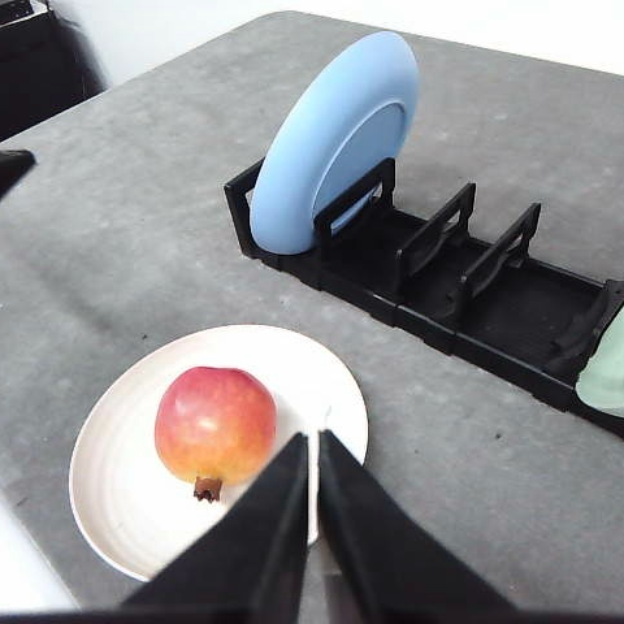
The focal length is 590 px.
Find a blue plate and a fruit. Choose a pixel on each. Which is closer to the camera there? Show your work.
Blue plate: pixel (347, 122), depth ≈ 41.5 cm
Fruit: pixel (217, 412), depth ≈ 36.1 cm
Compare the depths: 36.1 < 41.5
Closer to the camera: fruit
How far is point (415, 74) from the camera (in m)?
0.470
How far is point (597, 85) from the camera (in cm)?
70.5
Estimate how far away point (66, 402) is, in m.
0.468
